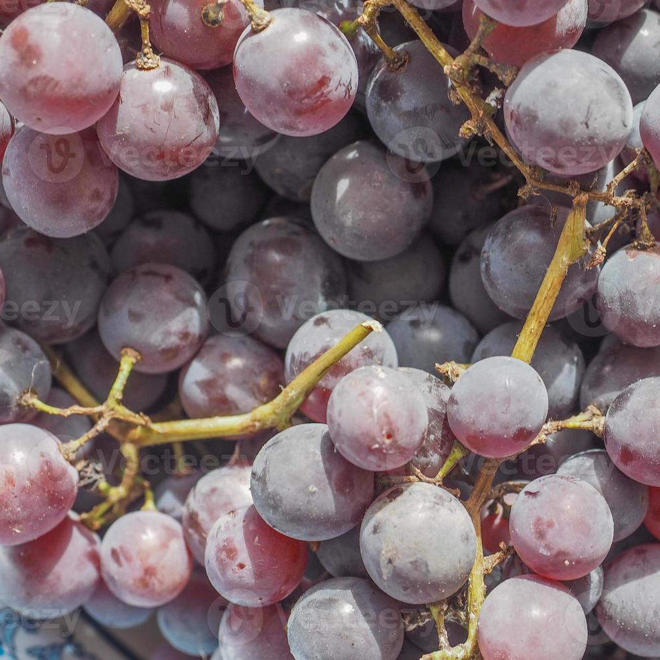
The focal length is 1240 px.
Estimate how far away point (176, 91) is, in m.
0.188
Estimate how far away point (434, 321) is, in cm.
21.7
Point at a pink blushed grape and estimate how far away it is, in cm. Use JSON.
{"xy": [296, 73], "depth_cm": 18.3}
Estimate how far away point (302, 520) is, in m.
0.182
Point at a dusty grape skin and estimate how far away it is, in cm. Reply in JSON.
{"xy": [417, 543], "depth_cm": 17.7}
